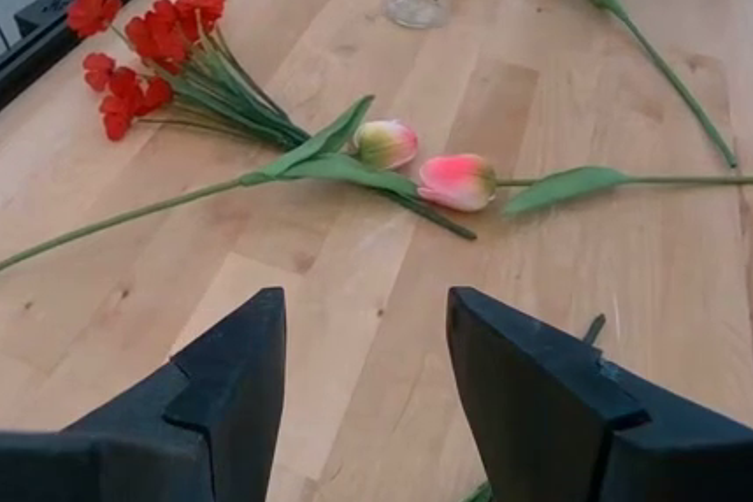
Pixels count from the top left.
> To slide the long green leaf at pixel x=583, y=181 toward the centre of the photo, which side of it should I push, left or right?
Right
> Before grasping, the arm should get the long green leaf into the image centre. Should the camera yaw right or left?
Right
